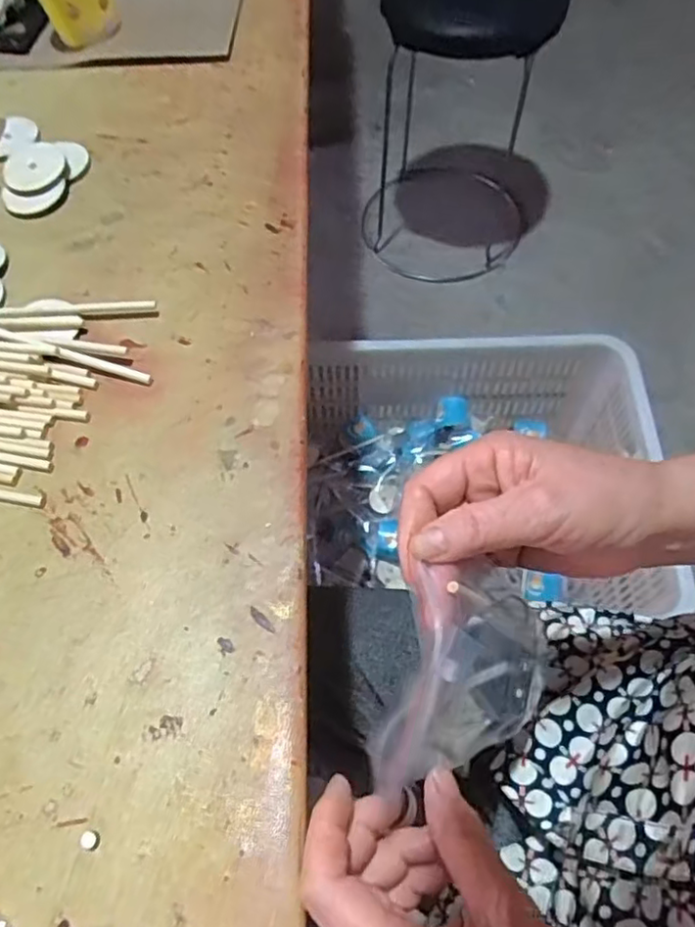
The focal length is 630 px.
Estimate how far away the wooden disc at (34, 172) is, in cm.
41.6
